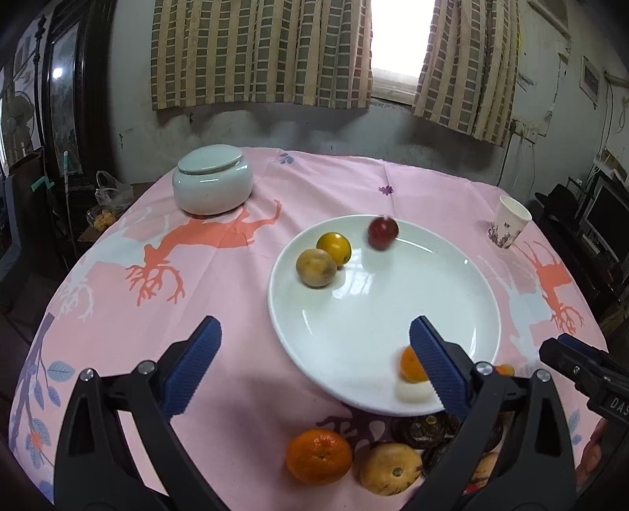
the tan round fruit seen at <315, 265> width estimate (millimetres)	41
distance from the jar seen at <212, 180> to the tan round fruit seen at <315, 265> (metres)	0.203
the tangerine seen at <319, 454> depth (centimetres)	11.5
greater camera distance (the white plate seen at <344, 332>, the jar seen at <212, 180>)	jar
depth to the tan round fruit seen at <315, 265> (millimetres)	244
